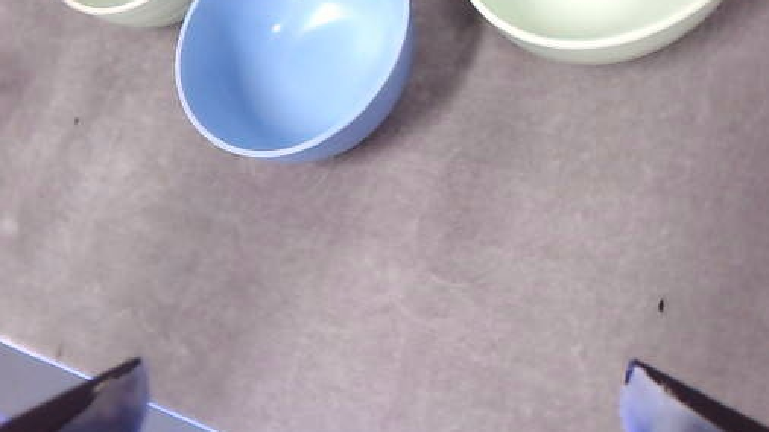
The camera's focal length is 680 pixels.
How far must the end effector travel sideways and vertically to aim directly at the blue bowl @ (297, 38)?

left: 5.5 cm, up: 3.8 cm

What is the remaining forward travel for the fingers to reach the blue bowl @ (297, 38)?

~31.6 cm

